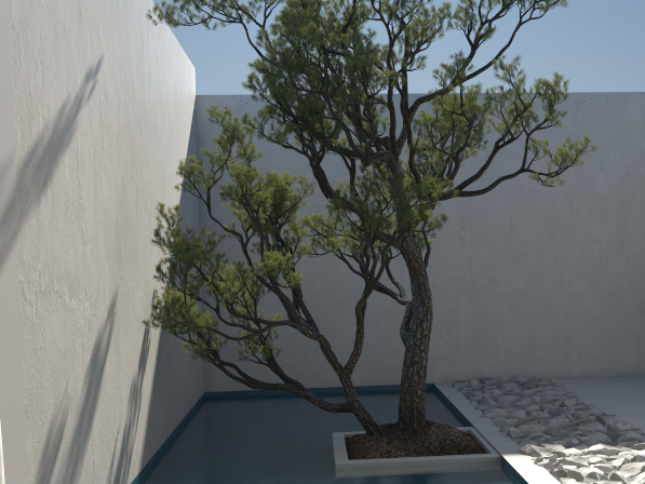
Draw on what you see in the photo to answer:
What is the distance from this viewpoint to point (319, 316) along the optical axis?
901cm

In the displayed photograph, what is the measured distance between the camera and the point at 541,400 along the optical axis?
766cm

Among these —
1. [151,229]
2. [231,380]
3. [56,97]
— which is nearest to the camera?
[56,97]

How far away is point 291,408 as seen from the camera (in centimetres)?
810

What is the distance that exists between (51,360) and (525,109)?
2865mm

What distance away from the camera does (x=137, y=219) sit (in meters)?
5.87

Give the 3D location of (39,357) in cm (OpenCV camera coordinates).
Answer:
(-106, 44, 371)

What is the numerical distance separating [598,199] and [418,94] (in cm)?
200

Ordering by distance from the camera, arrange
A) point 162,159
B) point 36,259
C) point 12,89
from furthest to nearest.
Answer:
point 162,159, point 36,259, point 12,89

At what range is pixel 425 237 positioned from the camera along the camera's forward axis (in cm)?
636

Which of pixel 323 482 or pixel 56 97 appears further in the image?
pixel 323 482

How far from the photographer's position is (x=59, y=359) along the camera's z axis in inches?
158

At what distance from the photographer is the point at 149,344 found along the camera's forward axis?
20.1 ft

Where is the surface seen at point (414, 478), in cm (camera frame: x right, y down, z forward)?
(52, 135, 539)

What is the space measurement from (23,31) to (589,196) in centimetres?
651

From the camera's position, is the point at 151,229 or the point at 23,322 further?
the point at 151,229

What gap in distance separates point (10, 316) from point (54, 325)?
57 cm

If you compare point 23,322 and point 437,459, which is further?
point 437,459

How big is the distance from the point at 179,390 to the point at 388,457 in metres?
2.17

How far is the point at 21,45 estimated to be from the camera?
364cm

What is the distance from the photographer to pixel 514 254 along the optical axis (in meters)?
9.04

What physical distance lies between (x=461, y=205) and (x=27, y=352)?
19.8 ft

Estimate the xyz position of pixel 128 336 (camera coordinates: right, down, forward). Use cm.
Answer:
(-108, 53, 543)
